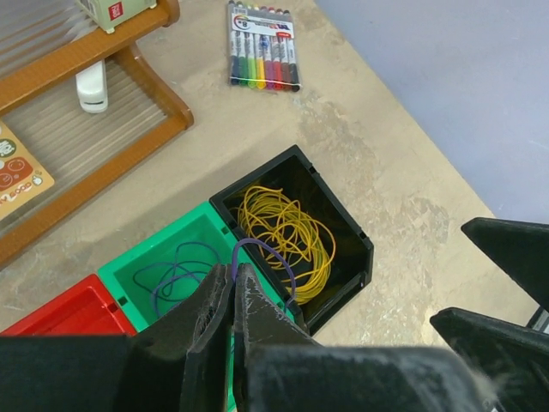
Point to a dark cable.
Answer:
[260,242]

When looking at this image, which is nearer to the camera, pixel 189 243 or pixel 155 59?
pixel 189 243

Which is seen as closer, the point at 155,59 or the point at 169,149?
the point at 169,149

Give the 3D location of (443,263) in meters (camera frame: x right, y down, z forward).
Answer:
(0.236, 0.080, 0.526)

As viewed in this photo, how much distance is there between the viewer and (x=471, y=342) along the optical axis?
15.6 cm

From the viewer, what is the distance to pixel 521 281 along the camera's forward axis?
22.0 cm

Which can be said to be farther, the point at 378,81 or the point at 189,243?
the point at 378,81

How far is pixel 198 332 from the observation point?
0.078 metres

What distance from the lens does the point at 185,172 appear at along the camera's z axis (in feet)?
1.460

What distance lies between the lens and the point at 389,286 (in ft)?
1.599

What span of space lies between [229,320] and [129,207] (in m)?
0.354

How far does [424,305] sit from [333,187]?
197 mm

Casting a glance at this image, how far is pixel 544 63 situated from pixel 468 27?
100mm

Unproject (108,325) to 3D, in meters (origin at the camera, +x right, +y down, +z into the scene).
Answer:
(-0.170, 0.122, 0.365)

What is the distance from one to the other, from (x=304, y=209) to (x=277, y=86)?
0.610 feet

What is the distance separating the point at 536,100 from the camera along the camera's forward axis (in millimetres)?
486

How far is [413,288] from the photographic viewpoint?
49.7 centimetres

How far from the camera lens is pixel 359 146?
542 millimetres
